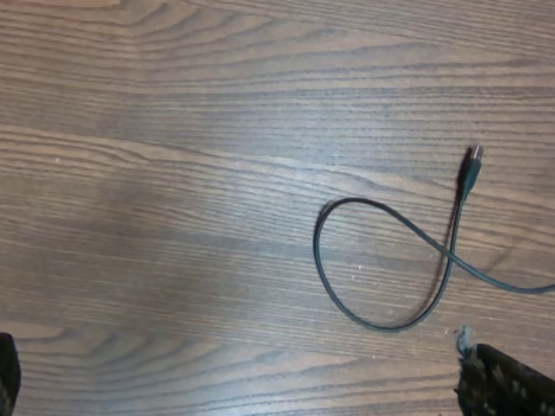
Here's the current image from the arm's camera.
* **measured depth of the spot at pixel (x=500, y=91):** 0.42 meters.
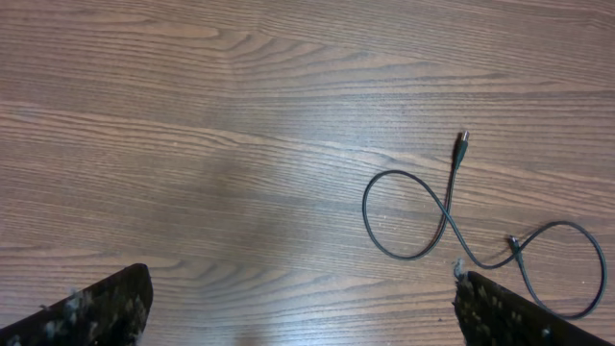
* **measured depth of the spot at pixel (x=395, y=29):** 0.40 meters.
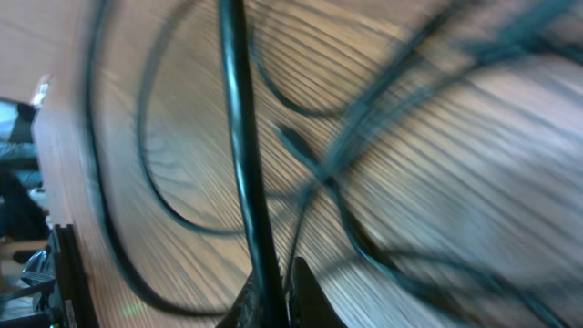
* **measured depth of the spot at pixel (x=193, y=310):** 0.22 meters.
